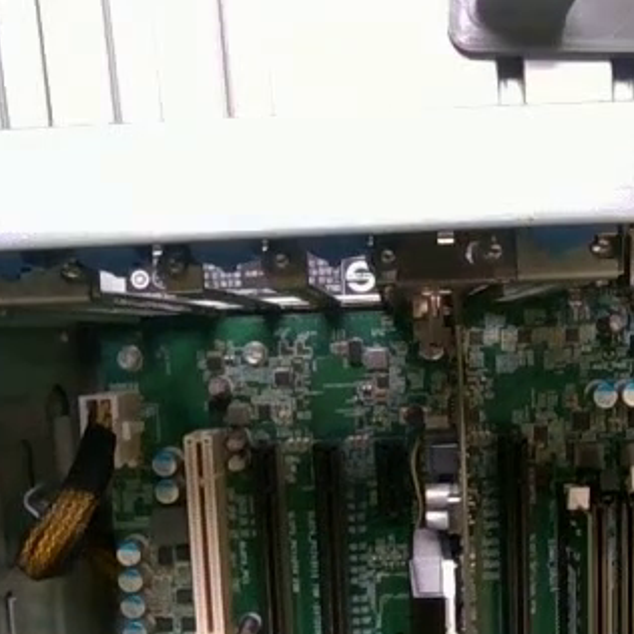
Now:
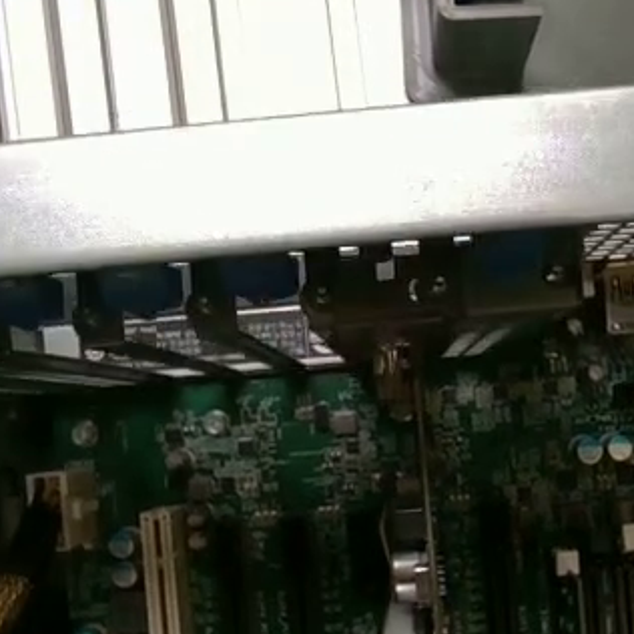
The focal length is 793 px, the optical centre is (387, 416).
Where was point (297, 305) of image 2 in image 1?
[362, 262]
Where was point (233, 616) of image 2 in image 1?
[266, 533]
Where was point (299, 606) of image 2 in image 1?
[327, 526]
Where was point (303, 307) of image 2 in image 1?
[368, 265]
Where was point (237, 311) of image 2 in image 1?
[309, 267]
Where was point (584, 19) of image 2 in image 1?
out of view
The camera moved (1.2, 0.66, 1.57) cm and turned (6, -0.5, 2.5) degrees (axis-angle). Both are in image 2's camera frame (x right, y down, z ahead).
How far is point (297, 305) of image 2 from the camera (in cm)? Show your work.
Same point in image 1: (362, 262)
Lens distortion: small
With the camera's turn undone = (362, 262) rotated by (-6, 0.5, -2.5) degrees = (364, 348)
Shift in x = 364 − 297 = 67 px
Pixels from centre = 364 − 387 = -23 px
Depth = (focal length × move right − pixels from centre × move ahead) ÷ shift = (793 × 1.2 − (-23) × 1.57) ÷ 67 = (951.6 − (-36.11)) ÷ 67 = 987.71 ÷ 67 = 14.7 cm
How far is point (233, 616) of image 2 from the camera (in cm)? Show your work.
Same point in image 1: (266, 533)
Lens distortion: small
With the camera's turn undone = (266, 533) rotated by (-6, 0.5, -2.5) degrees = (278, 624)
Shift in x = 278 − 233 = 45 px
Pixels from centre = 278 − 387 = -109 px
Depth = (focal length × move right − pixels from centre × move ahead) ÷ shift = (793 × 1.2 − (-109) × 1.57) ÷ 45 = (951.6 − (-171.13)) ÷ 45 = 1122.73 ÷ 45 = 24.9 cm
